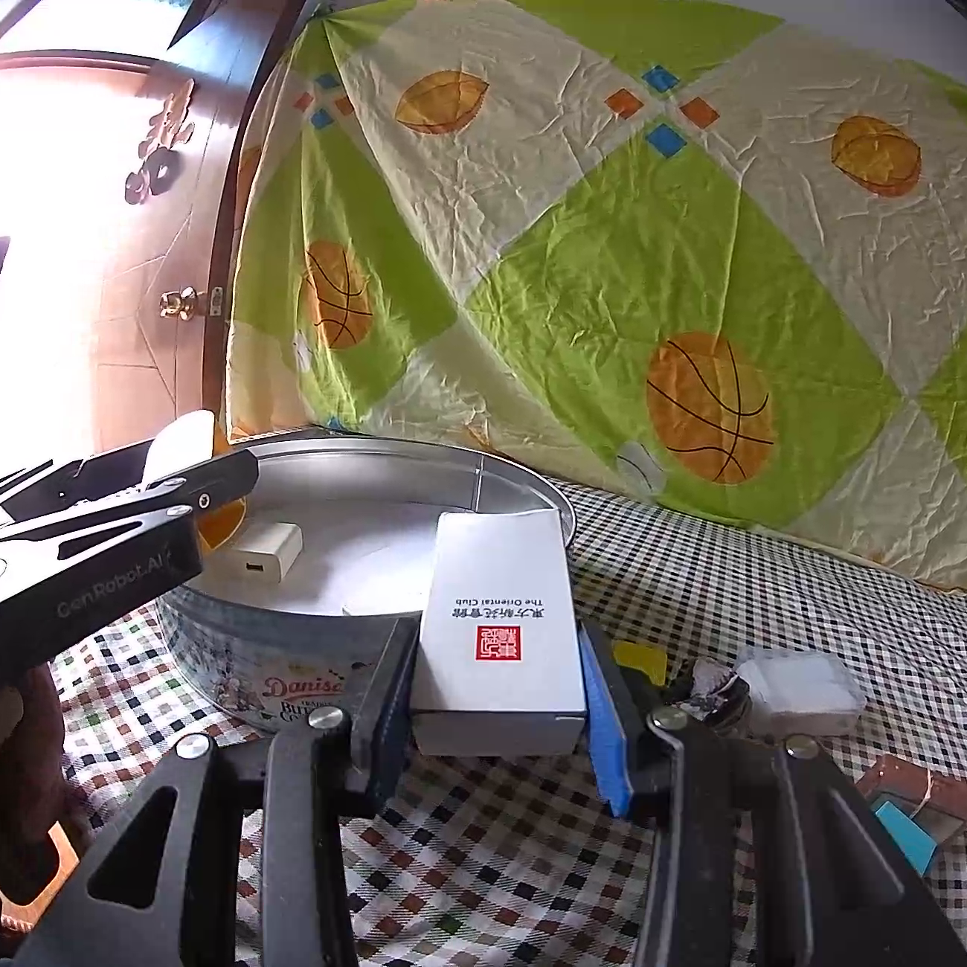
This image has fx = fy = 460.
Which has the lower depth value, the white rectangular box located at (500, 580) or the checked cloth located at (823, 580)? The white rectangular box
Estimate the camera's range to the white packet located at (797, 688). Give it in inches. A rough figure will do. 8 in
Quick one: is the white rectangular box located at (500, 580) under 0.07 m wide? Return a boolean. True
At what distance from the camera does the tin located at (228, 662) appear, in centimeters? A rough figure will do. 15 cm
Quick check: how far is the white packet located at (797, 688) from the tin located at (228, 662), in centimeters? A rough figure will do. 28 cm
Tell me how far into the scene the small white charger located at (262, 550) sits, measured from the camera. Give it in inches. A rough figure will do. 10 in
